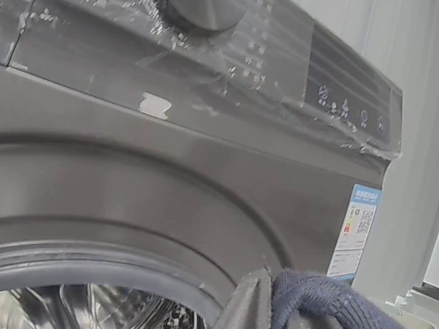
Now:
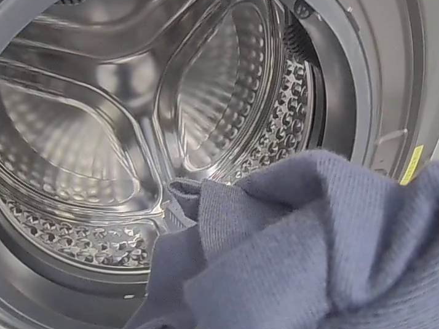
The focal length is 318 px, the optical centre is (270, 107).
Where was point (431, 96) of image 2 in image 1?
hidden
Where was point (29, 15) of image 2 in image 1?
out of view
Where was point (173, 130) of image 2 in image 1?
[82, 305]
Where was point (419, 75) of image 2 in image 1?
hidden
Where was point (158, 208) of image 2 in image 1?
out of view
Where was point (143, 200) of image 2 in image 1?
out of view
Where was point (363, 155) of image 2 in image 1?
out of view
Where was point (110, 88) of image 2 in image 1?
hidden
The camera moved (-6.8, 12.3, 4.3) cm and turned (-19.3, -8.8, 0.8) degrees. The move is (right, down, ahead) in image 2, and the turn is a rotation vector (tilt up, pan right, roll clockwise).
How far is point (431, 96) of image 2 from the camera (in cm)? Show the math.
Match in image 1: hidden, so can't triangulate
Depth by eye ≈ 31.5 cm
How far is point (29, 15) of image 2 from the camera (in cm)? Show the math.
Match in image 1: out of view, so can't triangulate
Depth by eye ≈ 11.7 cm
